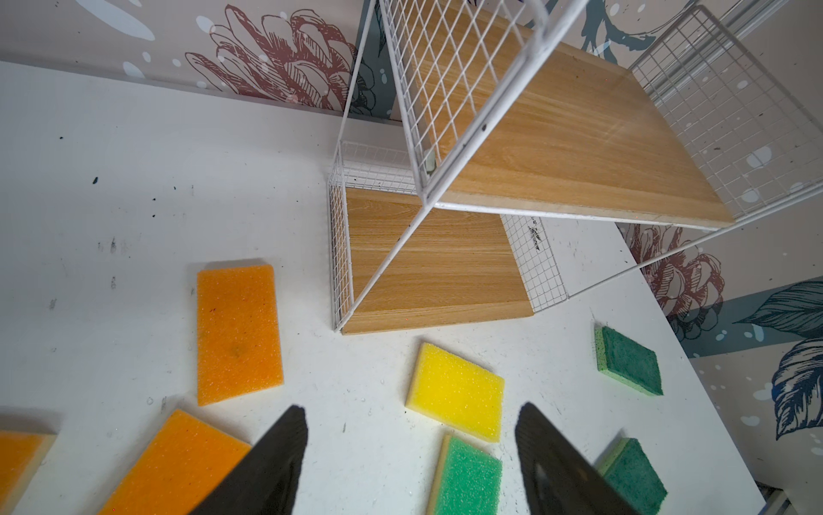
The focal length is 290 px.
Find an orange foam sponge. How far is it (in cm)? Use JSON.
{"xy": [238, 333], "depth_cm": 27.6}
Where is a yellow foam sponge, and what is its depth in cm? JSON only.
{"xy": [455, 392], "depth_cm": 33.5}
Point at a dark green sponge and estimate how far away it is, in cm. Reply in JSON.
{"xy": [627, 471], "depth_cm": 38.2}
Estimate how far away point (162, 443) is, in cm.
22.9
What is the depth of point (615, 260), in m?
0.62
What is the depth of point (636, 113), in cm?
27.4
